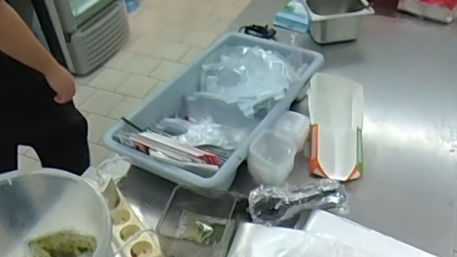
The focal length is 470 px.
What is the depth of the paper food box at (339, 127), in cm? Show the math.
Edges: (335, 75), (335, 179)
Physical span ≈ 22.6 cm
Span in the image = 179 - 75 = 104 px
Distance from the camera = focal length * physical span / span in the image = 470 * 22.6 / 104 = 102.1 cm
